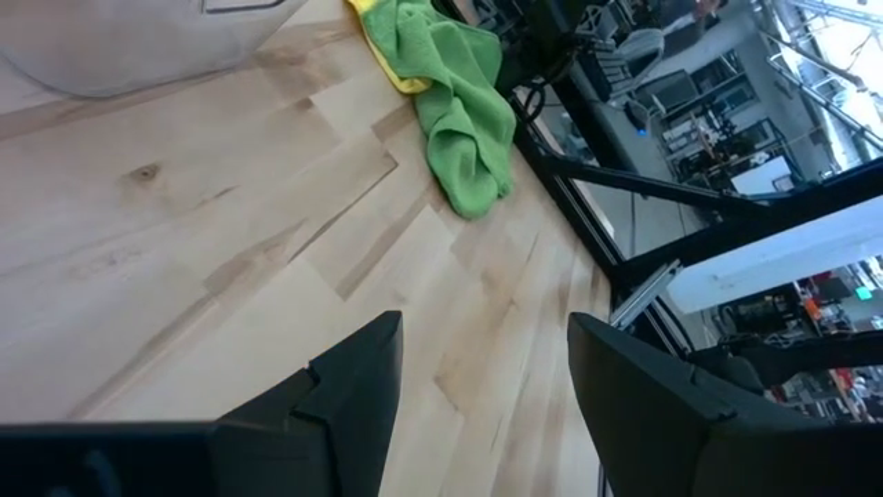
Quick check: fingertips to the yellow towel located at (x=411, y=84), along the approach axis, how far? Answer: 396 mm.
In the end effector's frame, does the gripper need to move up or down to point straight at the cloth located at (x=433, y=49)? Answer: Up.
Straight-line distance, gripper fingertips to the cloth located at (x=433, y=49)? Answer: 424 mm.
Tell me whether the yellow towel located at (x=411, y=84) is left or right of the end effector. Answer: Left.
